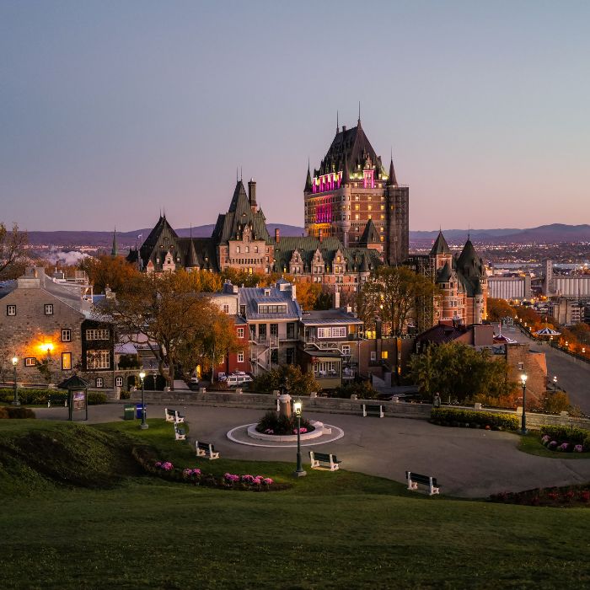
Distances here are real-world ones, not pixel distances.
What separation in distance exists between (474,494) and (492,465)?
3990mm

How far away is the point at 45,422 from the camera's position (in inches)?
1140

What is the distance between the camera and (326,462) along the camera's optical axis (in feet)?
95.0

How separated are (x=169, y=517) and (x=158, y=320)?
32854 millimetres

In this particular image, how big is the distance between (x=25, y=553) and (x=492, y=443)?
917 inches

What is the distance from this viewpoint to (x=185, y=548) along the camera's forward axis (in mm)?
14820

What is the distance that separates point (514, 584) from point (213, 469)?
16782 mm

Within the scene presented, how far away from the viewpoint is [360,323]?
73.3 metres

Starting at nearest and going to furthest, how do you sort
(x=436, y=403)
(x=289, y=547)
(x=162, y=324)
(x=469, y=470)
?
1. (x=289, y=547)
2. (x=469, y=470)
3. (x=436, y=403)
4. (x=162, y=324)

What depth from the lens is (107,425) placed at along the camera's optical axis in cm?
3581

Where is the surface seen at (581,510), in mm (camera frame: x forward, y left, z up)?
(20672, -7828, -5874)

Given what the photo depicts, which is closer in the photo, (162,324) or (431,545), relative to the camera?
(431,545)

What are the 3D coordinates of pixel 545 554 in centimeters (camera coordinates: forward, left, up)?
(1495, -495, -511)

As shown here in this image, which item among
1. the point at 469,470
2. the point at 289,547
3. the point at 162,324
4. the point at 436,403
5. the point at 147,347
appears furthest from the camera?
the point at 147,347

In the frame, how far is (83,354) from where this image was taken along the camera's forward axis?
5175cm

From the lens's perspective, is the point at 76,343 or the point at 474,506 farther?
the point at 76,343

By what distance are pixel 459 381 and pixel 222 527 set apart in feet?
103

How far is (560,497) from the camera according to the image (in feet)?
77.8

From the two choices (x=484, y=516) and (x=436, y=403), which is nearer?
(x=484, y=516)

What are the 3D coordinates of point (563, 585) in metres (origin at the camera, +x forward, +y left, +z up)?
(12.99, -4.60, -4.98)

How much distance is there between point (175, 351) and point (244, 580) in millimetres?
39508

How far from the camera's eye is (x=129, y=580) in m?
13.0

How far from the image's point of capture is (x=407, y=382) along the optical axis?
228 feet
